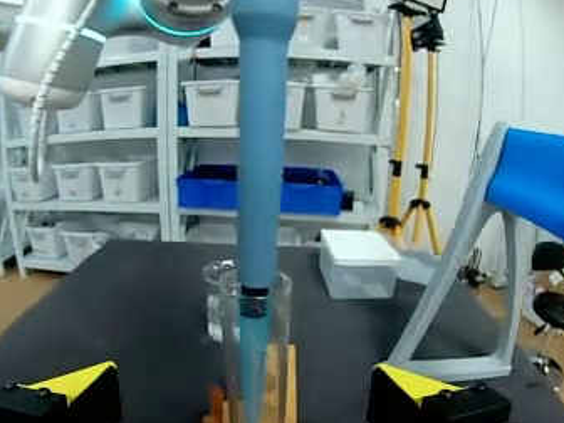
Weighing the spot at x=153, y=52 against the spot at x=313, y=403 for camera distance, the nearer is the spot at x=313, y=403.
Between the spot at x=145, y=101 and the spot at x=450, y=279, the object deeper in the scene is the spot at x=145, y=101.
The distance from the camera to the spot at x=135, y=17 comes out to 0.29 metres.
